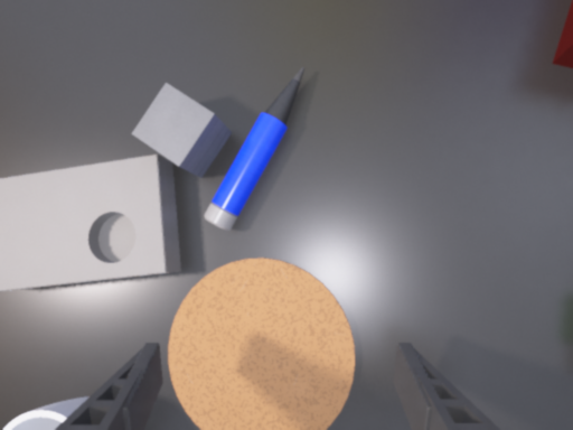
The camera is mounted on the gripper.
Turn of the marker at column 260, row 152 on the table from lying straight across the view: 61°
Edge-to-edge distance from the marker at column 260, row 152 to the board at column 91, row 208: 1.8 cm
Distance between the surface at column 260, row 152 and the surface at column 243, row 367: 10.5 cm
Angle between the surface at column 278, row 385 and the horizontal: 0°
